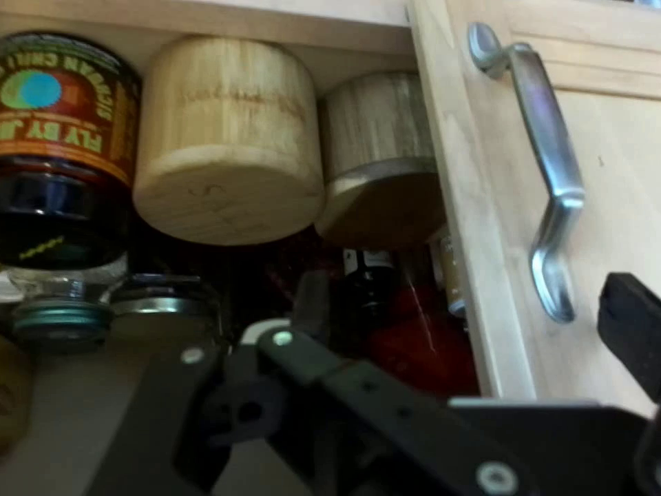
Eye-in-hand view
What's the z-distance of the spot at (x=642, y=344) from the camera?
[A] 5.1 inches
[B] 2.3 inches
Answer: A
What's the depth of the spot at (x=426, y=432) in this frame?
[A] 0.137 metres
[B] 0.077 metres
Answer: B
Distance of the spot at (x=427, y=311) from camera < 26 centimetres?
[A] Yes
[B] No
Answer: B
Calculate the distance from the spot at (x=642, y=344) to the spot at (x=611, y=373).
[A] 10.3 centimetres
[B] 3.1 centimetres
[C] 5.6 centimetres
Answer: B
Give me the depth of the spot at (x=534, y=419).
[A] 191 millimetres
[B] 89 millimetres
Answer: B
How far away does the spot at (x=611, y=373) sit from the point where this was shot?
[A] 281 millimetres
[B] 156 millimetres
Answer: B
